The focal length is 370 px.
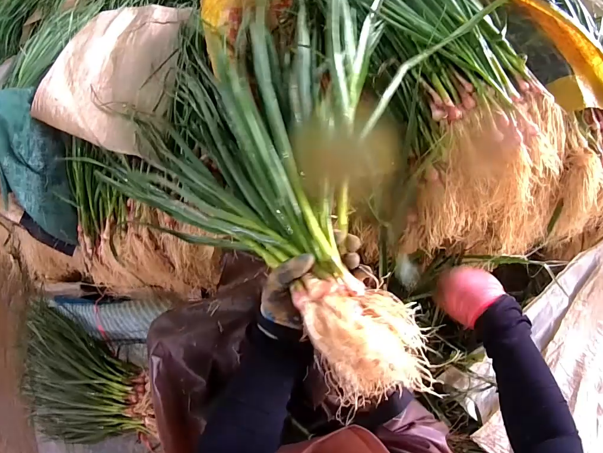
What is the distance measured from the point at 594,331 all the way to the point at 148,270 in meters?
0.945

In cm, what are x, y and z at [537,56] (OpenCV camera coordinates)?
(37.9, -26.9, 45.2)

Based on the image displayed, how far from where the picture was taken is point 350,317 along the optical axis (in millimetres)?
328

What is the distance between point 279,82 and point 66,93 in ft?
1.581

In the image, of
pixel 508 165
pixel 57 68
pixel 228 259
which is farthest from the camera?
pixel 57 68

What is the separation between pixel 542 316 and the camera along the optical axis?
62.0 centimetres

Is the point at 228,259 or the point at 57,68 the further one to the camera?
the point at 57,68

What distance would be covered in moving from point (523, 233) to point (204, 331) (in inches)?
19.38

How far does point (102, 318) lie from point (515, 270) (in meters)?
0.975

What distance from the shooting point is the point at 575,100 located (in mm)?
425

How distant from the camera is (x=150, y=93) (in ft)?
2.009

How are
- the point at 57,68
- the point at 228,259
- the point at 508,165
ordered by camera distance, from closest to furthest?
the point at 508,165 → the point at 228,259 → the point at 57,68

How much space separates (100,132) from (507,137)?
2.210 feet

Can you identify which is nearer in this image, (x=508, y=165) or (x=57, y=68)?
(x=508, y=165)

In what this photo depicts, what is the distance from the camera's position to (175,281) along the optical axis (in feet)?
2.390

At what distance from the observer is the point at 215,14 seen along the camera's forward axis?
22.41 inches

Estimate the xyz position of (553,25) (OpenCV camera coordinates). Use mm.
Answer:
(456, -358, 470)

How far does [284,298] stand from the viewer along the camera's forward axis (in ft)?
1.263

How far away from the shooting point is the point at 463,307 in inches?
16.20

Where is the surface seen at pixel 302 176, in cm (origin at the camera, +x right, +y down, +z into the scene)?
(0.1, -5.5, 39.9)

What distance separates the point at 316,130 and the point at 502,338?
1.064 feet

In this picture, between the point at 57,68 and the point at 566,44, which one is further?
the point at 57,68

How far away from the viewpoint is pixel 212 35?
1.771 ft
